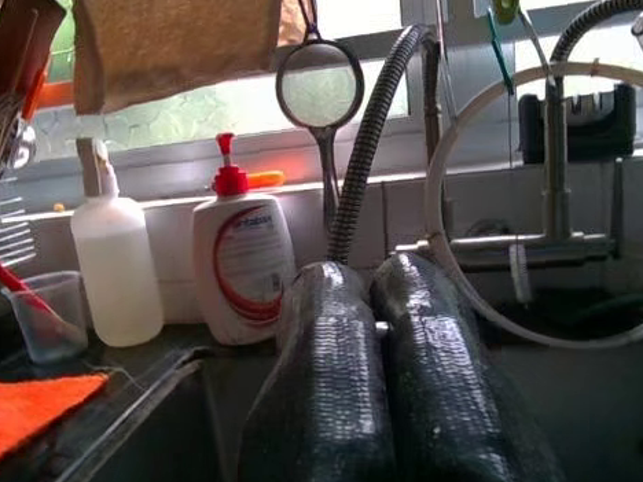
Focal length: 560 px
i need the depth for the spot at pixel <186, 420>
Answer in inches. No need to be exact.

18in

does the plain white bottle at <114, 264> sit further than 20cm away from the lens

yes

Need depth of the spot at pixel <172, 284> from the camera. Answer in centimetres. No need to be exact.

56cm

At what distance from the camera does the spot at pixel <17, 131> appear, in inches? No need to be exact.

21in

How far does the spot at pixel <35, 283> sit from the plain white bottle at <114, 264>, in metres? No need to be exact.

0.10m

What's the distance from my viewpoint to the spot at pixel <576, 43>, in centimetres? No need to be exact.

41cm

